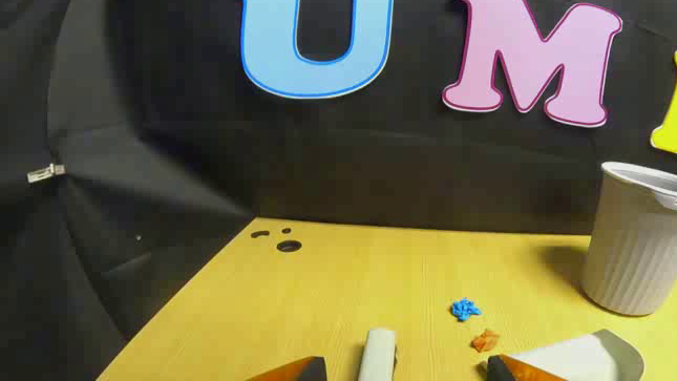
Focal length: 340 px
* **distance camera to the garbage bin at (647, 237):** 32 cm
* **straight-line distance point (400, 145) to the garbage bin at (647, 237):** 48 cm
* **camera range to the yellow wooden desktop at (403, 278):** 56 cm
